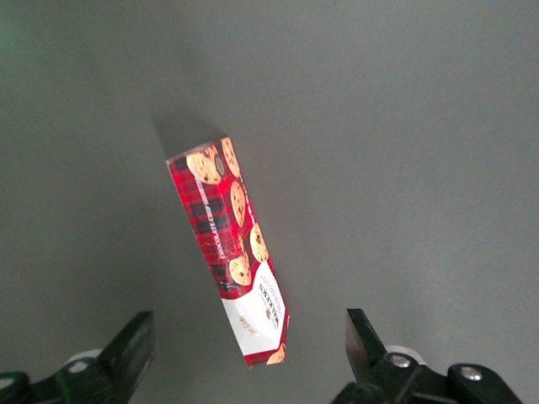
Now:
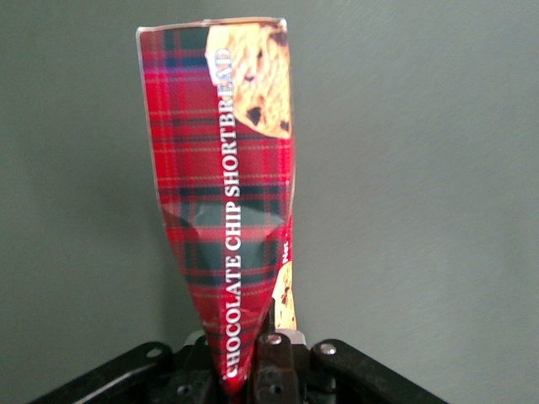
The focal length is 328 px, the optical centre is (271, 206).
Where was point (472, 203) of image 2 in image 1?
[362, 183]
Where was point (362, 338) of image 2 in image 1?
[313, 252]
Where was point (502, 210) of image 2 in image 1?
[378, 186]
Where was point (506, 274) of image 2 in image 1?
[383, 217]
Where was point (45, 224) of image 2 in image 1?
[156, 202]
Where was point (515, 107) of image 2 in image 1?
[380, 136]
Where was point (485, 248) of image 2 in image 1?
[371, 205]
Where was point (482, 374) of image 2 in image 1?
[375, 268]
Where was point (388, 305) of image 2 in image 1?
[325, 235]
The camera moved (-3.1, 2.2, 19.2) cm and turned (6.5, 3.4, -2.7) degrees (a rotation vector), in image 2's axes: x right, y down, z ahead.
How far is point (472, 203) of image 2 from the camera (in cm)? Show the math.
Match in image 1: (362, 183)
Lens distortion: small
With the camera's turn undone = (362, 183) rotated by (-6.5, -3.4, 2.7) degrees = (341, 224)
Shift in x = 341 - 472 = -131 px
Pixels from centre = 341 - 271 = 70 px
Depth = (focal length * move right - pixels from centre * move ahead) / shift = (328 * (-3.1) - 70 * 19.2) / (-131) = (-1016.8 - 1344) / (-131) = -2360.8 / (-131) = 18.0 cm
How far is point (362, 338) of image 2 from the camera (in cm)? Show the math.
Match in image 1: (313, 252)
Lens distortion: small
With the camera's turn undone = (313, 252) rotated by (-6.5, -3.4, 2.7) degrees = (291, 292)
Shift in x = 291 - 362 = -71 px
Pixels from centre = 291 - 271 = 20 px
Depth = (focal length * move right - pixels from centre * move ahead) / shift = (328 * (-3.1) - 20 * 19.2) / (-71) = (-1016.8 - 384) / (-71) = -1400.8 / (-71) = 19.7 cm
